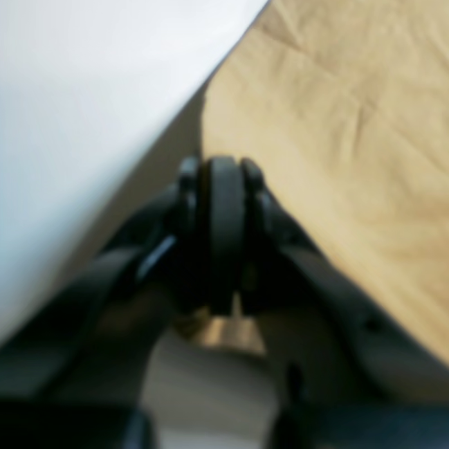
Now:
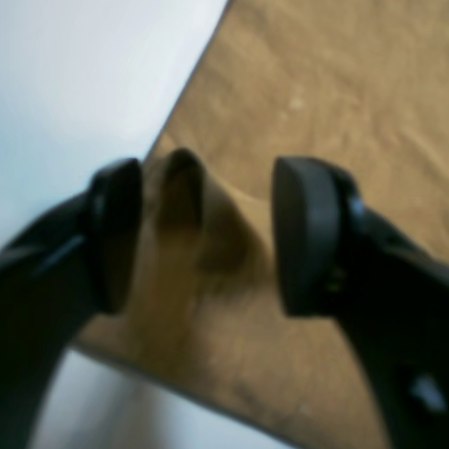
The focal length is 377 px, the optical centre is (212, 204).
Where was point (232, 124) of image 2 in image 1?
out of view
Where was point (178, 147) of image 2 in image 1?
[283, 5]
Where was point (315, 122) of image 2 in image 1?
[372, 12]
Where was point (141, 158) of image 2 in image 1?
[258, 6]
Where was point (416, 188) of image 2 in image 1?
[436, 74]
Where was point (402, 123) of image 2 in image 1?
[429, 29]
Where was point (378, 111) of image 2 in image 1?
[413, 16]
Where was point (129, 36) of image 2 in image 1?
out of view
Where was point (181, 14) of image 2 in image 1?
out of view
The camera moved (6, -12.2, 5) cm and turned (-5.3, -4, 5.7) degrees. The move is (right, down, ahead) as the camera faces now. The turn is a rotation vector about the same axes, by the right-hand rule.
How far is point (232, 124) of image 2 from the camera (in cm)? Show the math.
In image 1: out of view, so can't triangulate
Depth ≈ 17.0 cm
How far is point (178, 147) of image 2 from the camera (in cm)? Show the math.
In image 1: (283, 5)
Lens distortion: small
With the camera's turn undone = (283, 5) rotated by (5.3, 4, -5.7) degrees = (292, -53)
Shift in y = -53 − 147 = -200 px
Pixels from centre = -53 − 204 = -257 px
Depth = (focal length × move down − pixels from centre × move ahead) / shift = (377 × (-12.2) − (-257) × 5) / (-200) = (-4599.4 − (-1285)) / (-200) = -3314.4 / (-200) = 16.6 cm
